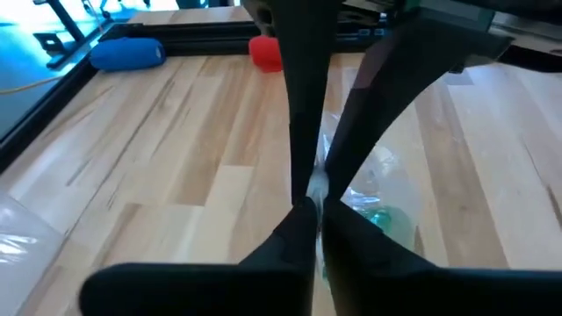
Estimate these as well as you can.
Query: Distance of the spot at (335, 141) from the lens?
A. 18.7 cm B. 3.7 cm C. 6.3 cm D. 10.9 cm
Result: D.
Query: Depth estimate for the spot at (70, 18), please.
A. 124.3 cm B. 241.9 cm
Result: B.
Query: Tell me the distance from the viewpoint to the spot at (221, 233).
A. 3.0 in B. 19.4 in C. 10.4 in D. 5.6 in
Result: C.
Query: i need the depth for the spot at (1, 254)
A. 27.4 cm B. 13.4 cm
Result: A.
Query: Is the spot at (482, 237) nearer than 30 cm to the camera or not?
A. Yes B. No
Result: A.
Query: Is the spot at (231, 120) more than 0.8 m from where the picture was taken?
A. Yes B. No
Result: B.
